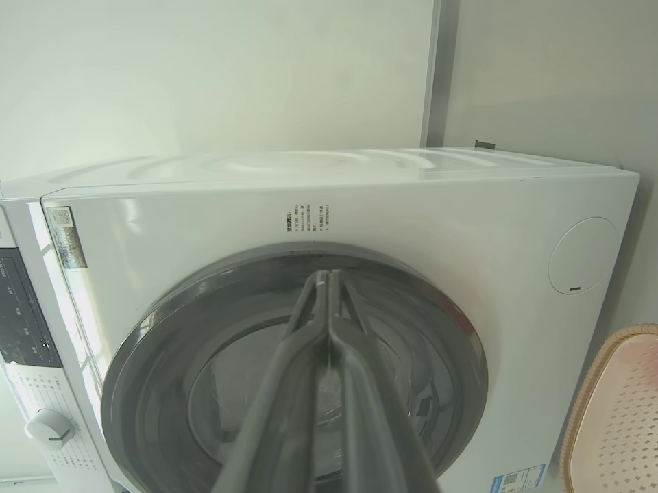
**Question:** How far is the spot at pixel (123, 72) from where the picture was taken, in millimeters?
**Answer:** 872 mm.

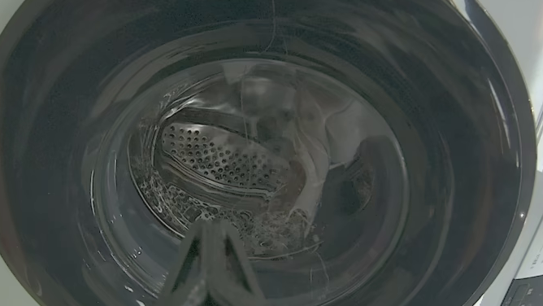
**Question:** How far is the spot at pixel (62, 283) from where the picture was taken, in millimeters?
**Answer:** 368 mm.

